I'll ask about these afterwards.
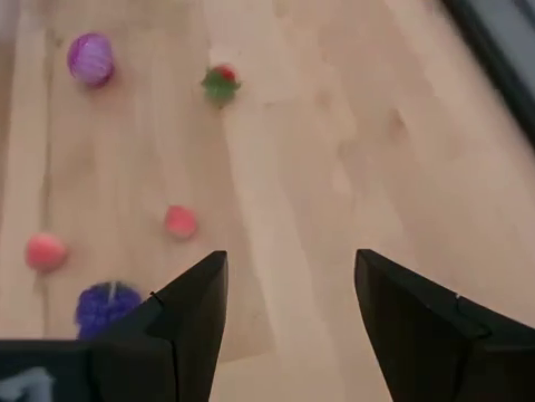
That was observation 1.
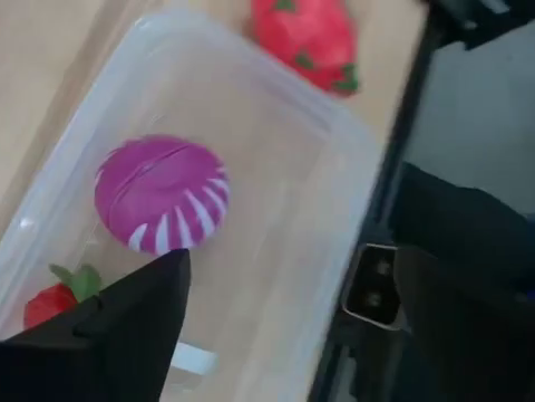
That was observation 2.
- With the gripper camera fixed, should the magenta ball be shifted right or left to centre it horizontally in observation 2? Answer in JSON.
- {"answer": "right"}
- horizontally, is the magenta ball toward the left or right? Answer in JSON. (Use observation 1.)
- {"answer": "left"}
